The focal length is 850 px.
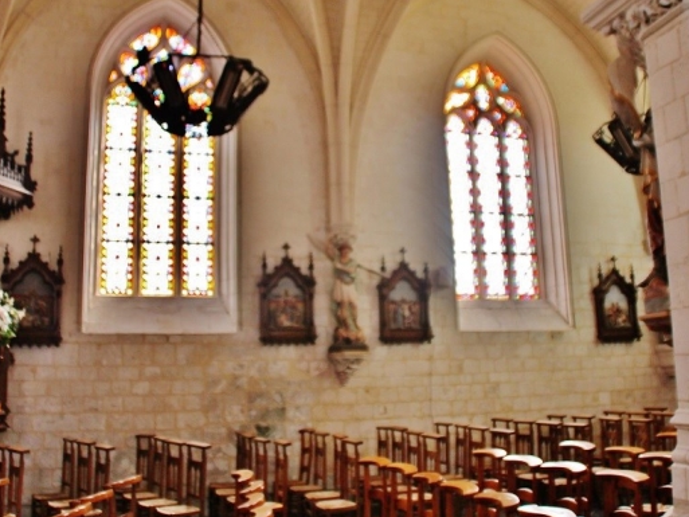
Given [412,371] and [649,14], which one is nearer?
[649,14]

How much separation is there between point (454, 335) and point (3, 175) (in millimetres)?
6601

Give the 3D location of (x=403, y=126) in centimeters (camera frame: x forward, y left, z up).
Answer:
(1310, -91, 204)

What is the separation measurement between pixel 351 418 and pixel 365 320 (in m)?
1.39

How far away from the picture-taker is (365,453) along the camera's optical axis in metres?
12.0

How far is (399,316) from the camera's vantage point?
12.4m

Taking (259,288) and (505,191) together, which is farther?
(505,191)

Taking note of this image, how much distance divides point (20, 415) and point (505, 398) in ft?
22.2

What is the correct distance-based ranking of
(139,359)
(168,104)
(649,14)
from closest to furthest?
(649,14)
(168,104)
(139,359)

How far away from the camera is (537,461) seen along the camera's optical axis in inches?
243

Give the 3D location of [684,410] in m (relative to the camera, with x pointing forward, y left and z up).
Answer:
(5.05, -2.02, -0.90)

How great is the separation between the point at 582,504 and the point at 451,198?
26.0 ft

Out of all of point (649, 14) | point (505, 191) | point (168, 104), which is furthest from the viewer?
point (505, 191)

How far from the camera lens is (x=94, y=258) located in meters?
11.4

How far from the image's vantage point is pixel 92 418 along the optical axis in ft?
35.9

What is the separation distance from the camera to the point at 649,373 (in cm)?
1376

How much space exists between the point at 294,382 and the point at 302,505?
274cm

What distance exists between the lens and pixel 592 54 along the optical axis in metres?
14.6

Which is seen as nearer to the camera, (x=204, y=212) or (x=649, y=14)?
(x=649, y=14)

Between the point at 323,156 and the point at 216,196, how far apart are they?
5.46ft

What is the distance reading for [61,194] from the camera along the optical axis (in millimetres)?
11314

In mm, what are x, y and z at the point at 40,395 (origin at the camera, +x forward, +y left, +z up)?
(10757, 3803, -1715)

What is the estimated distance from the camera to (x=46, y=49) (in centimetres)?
1170
